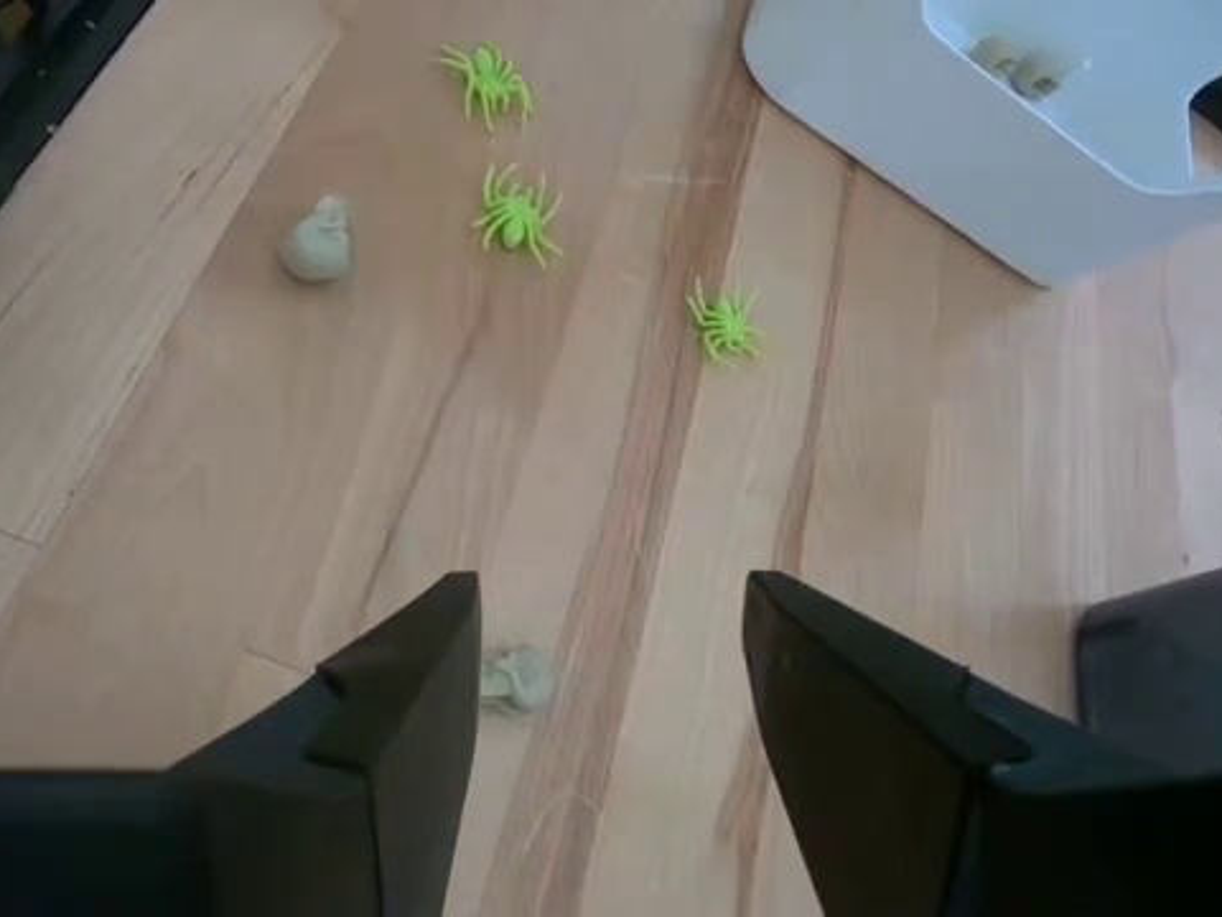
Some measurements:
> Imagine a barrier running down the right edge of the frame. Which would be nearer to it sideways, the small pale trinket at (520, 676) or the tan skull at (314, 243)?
the small pale trinket
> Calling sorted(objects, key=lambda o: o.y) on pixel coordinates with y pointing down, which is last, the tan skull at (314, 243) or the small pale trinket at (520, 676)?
the small pale trinket
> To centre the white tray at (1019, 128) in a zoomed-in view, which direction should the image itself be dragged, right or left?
left
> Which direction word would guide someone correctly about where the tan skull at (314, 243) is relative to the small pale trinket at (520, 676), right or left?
left
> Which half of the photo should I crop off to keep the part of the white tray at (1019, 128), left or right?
left
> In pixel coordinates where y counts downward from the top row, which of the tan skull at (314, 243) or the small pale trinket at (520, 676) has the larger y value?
the small pale trinket
